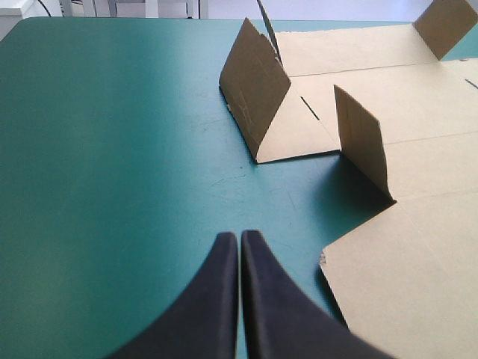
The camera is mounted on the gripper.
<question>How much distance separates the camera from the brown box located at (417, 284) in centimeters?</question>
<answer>29.6 cm.</answer>
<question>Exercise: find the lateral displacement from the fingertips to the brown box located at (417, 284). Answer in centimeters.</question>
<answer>Right: 14.4 cm.</answer>
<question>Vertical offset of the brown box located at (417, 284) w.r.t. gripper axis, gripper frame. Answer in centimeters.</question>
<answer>Down: 12.4 cm.</answer>
